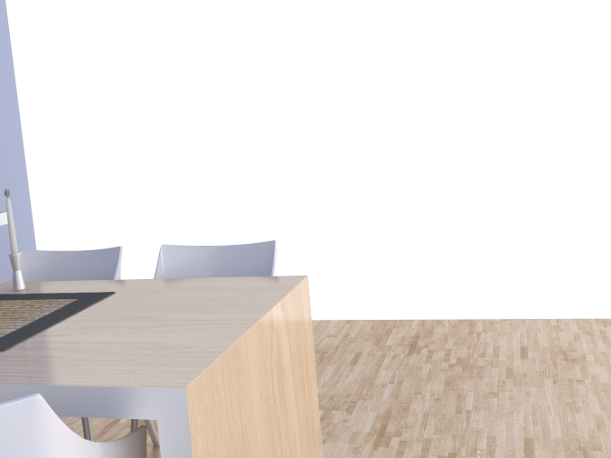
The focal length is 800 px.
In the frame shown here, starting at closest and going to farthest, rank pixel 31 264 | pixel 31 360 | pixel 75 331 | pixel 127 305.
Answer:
pixel 31 360 → pixel 75 331 → pixel 127 305 → pixel 31 264

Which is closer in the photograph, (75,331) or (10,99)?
(75,331)

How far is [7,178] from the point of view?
4830 millimetres

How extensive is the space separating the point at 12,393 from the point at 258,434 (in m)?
0.61

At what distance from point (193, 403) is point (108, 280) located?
46.7 inches

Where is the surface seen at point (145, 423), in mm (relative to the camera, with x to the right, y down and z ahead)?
(-612, 741, 3040)

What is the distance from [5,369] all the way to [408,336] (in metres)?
2.79

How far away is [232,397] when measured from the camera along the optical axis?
181 cm

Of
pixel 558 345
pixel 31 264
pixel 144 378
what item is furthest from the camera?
pixel 558 345

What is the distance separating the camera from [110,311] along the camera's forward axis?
2236 millimetres

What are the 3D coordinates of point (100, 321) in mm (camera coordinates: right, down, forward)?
(-550, 248, 2131)

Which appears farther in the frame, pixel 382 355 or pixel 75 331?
pixel 382 355

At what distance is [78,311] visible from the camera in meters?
2.25

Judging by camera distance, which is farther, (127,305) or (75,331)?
(127,305)

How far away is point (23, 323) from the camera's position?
2157mm

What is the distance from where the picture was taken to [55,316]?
7.24ft

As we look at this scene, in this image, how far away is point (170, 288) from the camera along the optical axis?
2.47 meters

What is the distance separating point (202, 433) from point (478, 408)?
73.0 inches

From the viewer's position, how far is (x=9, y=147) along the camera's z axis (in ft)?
15.9

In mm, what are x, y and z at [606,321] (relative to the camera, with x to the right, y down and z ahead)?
(1561, 478, 4281)

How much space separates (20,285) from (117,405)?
1193mm

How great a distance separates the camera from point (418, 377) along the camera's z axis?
364cm

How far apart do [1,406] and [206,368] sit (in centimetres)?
45
